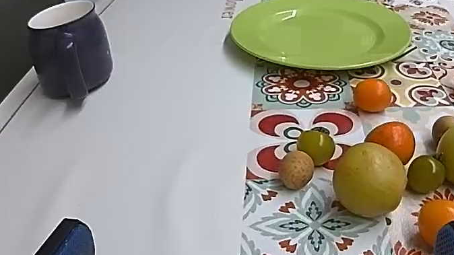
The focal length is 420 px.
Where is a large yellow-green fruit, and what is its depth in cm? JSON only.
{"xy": [368, 177], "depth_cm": 24.9}
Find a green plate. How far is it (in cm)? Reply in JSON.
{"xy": [311, 32], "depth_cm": 51.2}
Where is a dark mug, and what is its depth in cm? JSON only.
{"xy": [68, 38], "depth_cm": 37.3}
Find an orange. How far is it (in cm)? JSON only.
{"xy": [371, 95], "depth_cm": 35.9}
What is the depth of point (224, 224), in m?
0.27
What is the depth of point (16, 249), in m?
0.25
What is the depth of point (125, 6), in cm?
64.5
